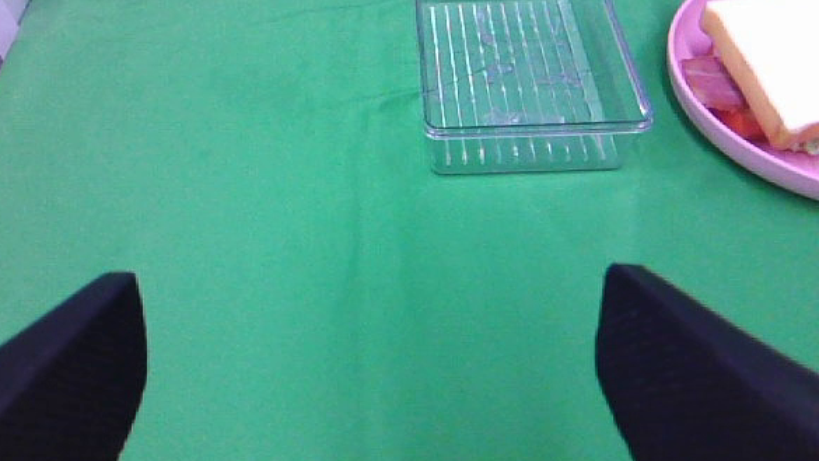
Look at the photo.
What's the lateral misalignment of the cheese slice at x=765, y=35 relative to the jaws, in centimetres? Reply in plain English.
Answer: Lining my fingers up with the cheese slice at x=765, y=35 takes a sideways move of 25.6 centimetres right.
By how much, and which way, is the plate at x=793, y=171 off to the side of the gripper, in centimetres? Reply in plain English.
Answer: The side-to-side move that centers the gripper on the plate at x=793, y=171 is 24.8 centimetres right.
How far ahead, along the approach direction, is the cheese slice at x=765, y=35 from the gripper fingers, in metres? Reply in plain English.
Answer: Only counting the approach direction, the cheese slice at x=765, y=35 is forward of the fingertip plane by 0.329 metres.
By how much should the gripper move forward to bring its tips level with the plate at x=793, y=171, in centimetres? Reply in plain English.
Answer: Measured along the approach axis, the fingertips are short of the plate at x=793, y=171 by 26.3 centimetres.
